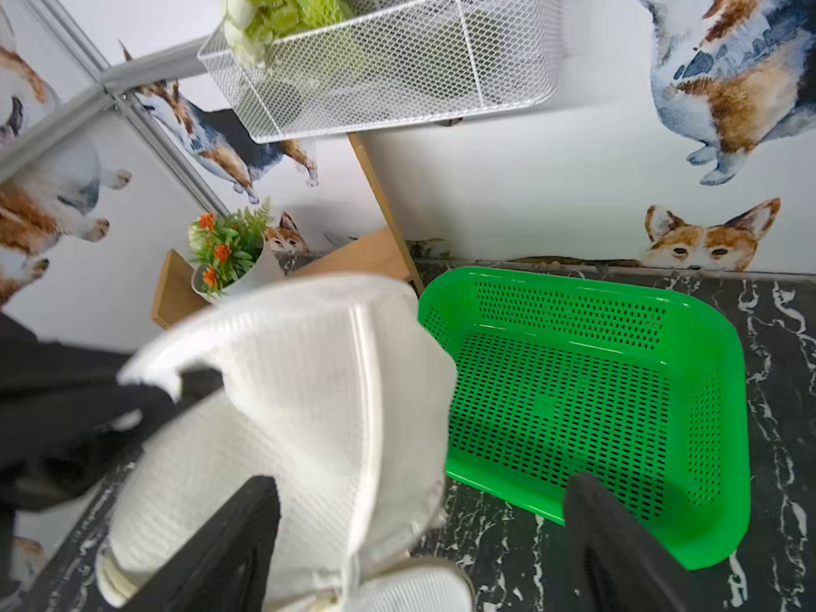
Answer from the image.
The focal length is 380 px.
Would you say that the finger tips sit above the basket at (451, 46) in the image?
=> No.
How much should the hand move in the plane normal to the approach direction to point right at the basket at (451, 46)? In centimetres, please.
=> It's 2.4 cm to the right and 10.9 cm up in the gripper's frame.
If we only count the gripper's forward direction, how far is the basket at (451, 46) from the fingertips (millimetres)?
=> Something like 349 mm.
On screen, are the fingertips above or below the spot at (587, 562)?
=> In the shot, the fingertips are above the spot at (587, 562).
